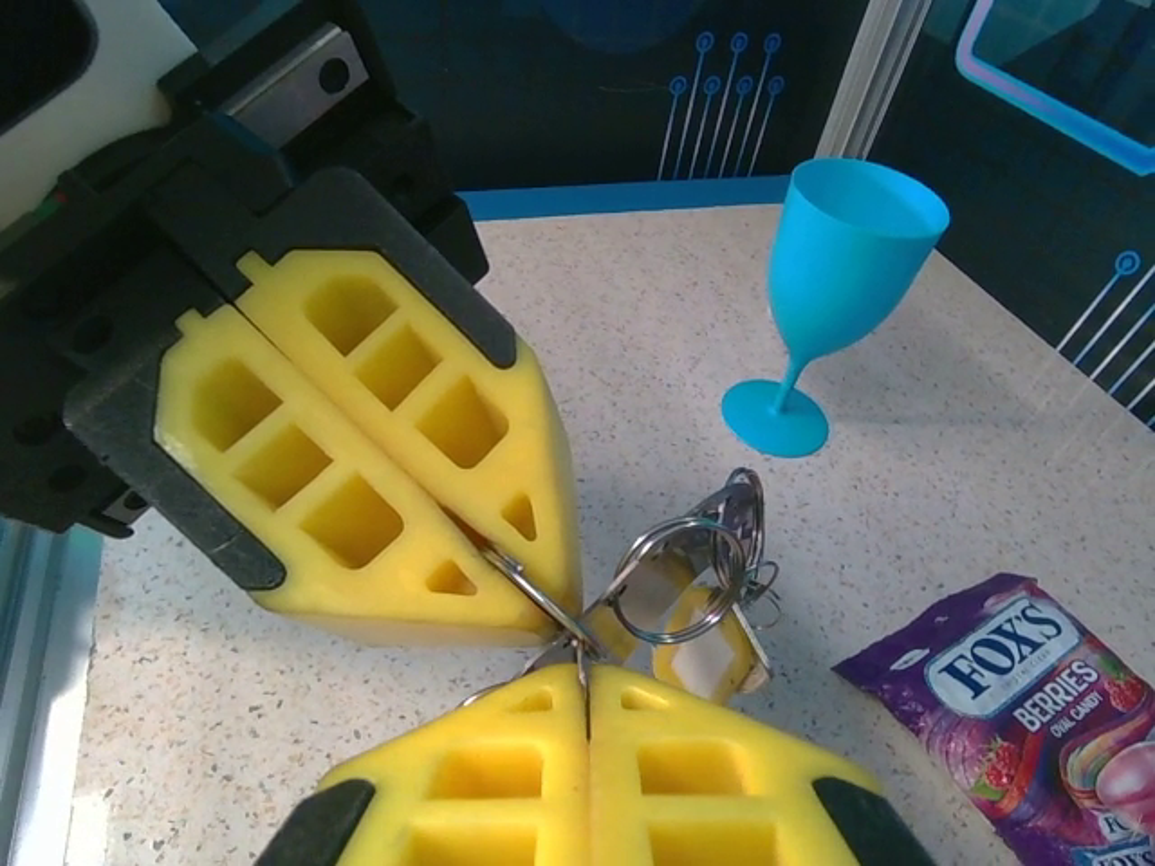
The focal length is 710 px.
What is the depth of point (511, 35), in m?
0.60
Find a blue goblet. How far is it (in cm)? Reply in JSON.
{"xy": [840, 296], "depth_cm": 37.0}
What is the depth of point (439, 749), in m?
0.07
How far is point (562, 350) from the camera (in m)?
0.51
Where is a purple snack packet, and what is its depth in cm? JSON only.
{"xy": [1016, 699], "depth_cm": 32.7}
